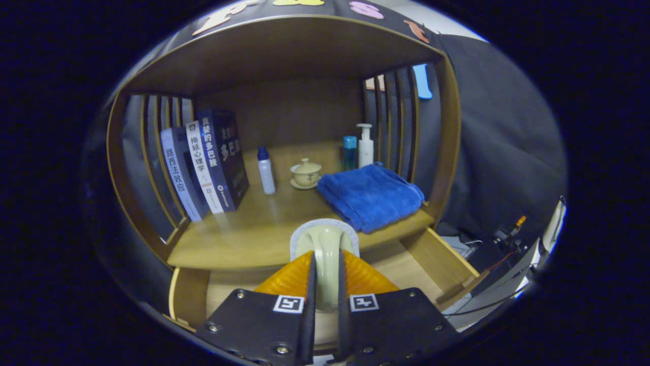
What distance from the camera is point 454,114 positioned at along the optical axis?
187mm

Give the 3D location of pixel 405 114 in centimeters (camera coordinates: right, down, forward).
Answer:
(17.6, -19.9, 32.0)

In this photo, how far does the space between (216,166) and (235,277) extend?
0.289 m

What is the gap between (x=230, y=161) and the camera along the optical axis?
0.344 m

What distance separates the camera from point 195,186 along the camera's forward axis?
0.291 m

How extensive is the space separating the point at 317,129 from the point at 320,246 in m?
0.418

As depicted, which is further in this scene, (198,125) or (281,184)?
(281,184)

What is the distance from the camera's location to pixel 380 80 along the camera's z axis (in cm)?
35.8

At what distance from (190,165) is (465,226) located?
144.6cm

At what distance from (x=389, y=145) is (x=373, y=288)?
1.288ft

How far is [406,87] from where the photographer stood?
0.930 ft

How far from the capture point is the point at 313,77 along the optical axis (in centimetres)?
38.3

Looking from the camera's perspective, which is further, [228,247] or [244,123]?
[244,123]

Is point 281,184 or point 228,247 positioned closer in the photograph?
point 228,247

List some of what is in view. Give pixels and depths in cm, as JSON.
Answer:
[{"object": "white pump bottle", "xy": [366, 147], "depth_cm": 44.0}, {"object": "saucer", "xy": [305, 187], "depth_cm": 41.7}, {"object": "open drawer", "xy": [436, 258], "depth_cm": 25.4}, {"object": "folded blue towel", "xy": [370, 196], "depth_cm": 28.3}, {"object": "blue cap", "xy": [263, 154], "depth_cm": 37.5}, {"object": "countertop", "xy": [238, 239], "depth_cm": 26.1}]

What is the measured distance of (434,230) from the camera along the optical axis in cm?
28.2

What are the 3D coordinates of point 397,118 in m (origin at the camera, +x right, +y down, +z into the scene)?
(0.170, -0.204, 0.357)

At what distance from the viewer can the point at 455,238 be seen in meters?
0.925
